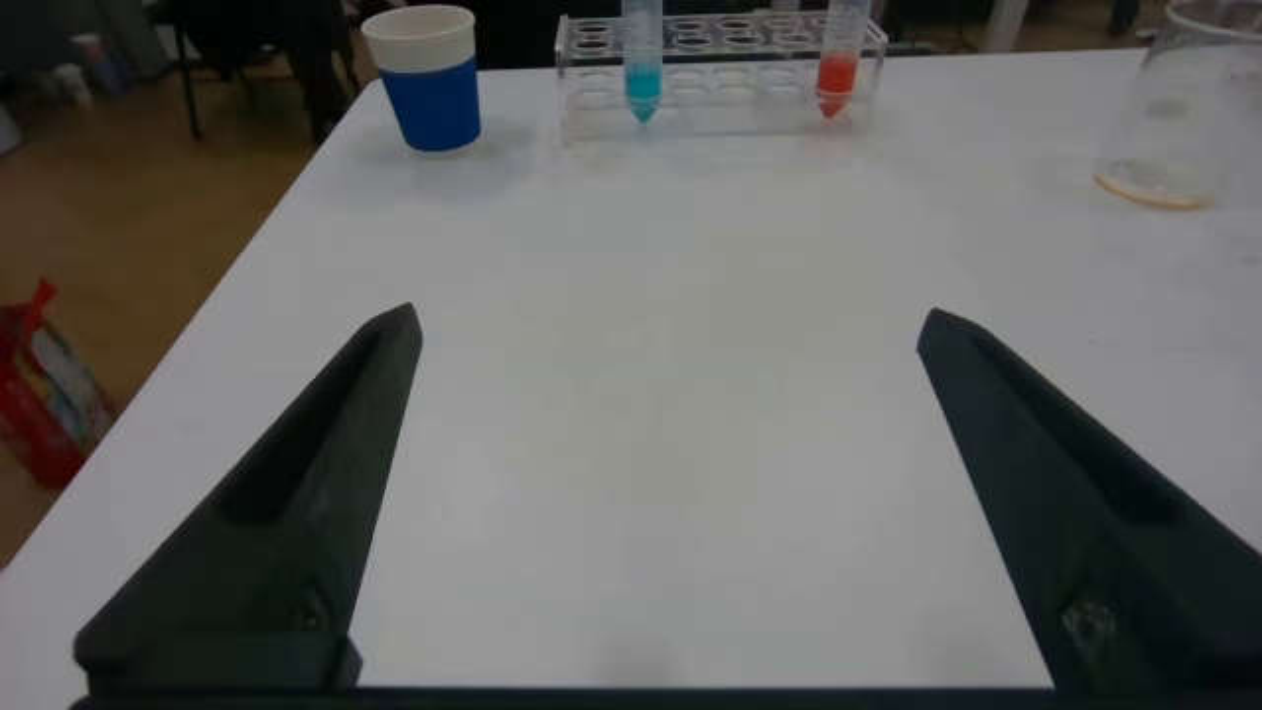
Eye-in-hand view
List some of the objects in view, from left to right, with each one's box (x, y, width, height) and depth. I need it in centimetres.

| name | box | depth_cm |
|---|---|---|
| red bag | [0, 280, 116, 207] | 103.9 |
| blue and white cup | [361, 6, 120, 148] | 42.6 |
| clear test tube rack | [554, 12, 333, 132] | 56.2 |
| tube with blue liquid | [621, 0, 42, 124] | 47.6 |
| tube with red liquid | [816, 0, 56, 118] | 47.5 |
| clear glass beaker | [1094, 0, 168, 209] | 36.7 |

